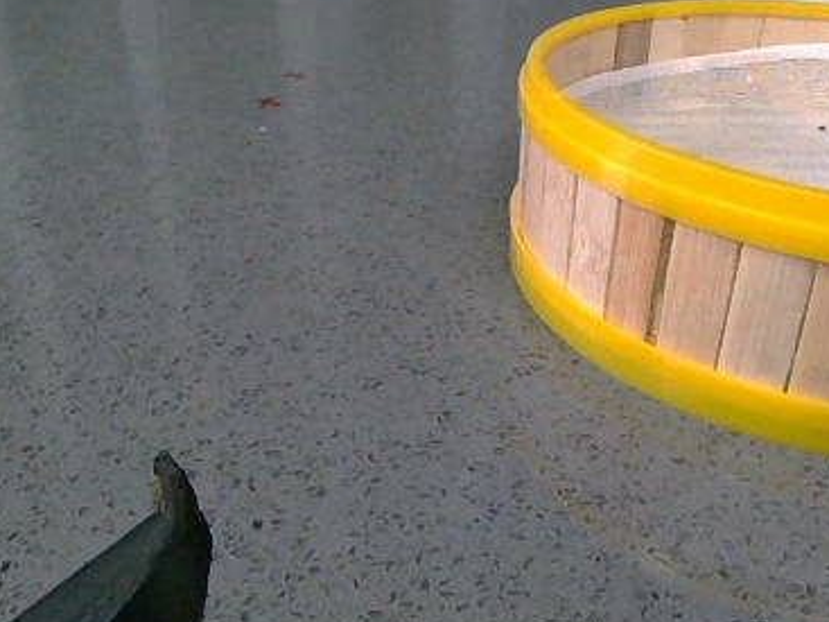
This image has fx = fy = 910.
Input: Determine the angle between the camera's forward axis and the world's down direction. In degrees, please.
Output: 60
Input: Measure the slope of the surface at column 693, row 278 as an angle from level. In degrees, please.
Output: 90
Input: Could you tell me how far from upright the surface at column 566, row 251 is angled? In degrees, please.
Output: 0
